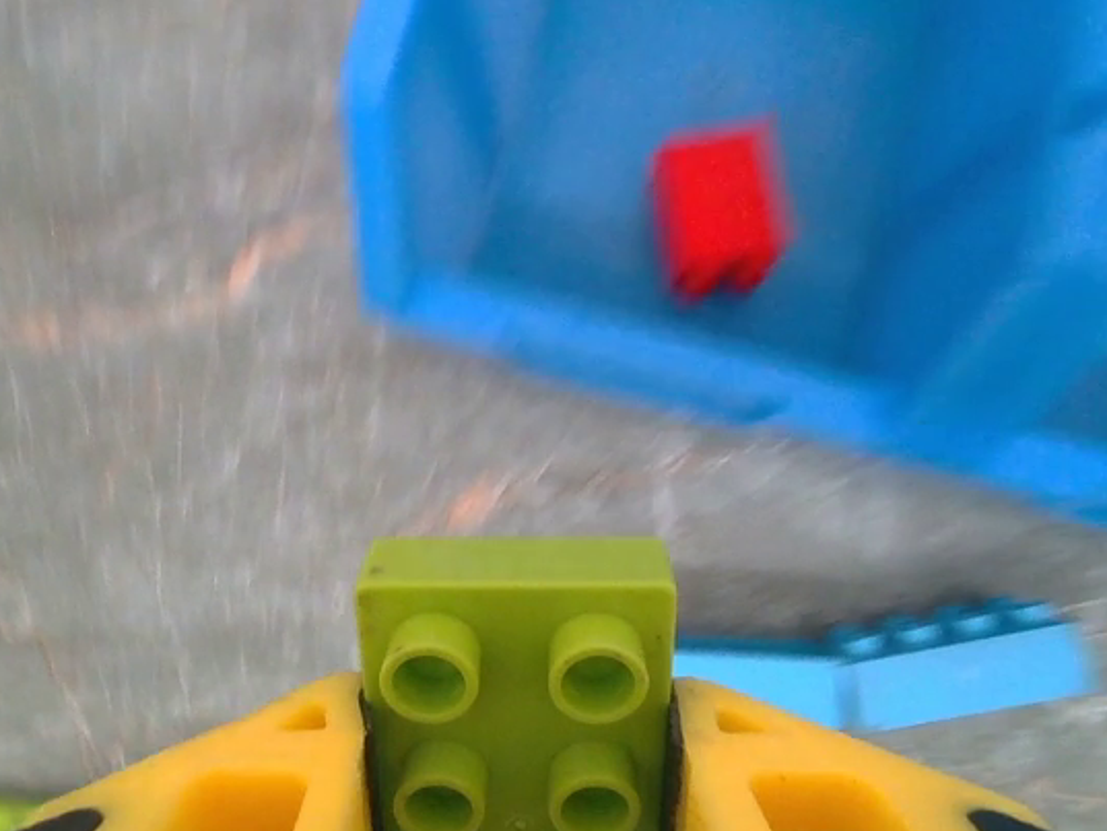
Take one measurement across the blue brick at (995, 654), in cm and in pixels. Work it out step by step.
Real span ≈ 6.4 cm
Endpoints: (849, 681), (1080, 639)
Apparent span = sqrt((1080 - 849)^2 + (681 - 639)^2) = 235 px
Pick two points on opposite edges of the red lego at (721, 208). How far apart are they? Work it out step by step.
Real span ≈ 4.6 cm
Endpoints: (710, 133), (734, 288)
Apparent span = sqrt((734 - 710)^2 + (288 - 133)^2) = 157 px
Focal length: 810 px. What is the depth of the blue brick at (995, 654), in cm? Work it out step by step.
Distance = focal length * real span / apparent span = 810 * 6.4 / 235 = 22.1 cm
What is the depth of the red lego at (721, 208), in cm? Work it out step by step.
Distance = focal length * real span / apparent span = 810 * 4.6 / 157 = 23.7 cm
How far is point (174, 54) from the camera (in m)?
0.287
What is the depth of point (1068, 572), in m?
0.250
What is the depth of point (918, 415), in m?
0.192
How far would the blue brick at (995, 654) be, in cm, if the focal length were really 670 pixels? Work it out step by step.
Distance = focal length * real span / apparent span = 670 * 6.4 / 235 = 18.2 cm
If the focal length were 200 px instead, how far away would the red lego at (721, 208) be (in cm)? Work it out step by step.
Distance = focal length * real span / apparent span = 200 * 4.6 / 157 = 5.9 cm
